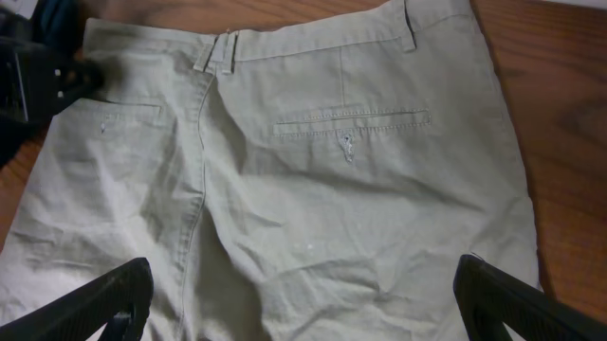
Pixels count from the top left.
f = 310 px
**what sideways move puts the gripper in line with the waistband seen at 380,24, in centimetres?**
Right: 7.2 centimetres

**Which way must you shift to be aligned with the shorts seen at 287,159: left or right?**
Left

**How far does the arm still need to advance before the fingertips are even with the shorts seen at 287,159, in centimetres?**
19.1 centimetres

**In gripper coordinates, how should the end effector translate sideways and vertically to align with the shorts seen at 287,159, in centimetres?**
Left: 1.3 centimetres, then down: 3.9 centimetres

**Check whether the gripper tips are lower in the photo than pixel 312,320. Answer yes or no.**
No

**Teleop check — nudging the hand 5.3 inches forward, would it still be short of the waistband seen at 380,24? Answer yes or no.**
Yes

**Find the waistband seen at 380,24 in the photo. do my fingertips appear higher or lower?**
Lower

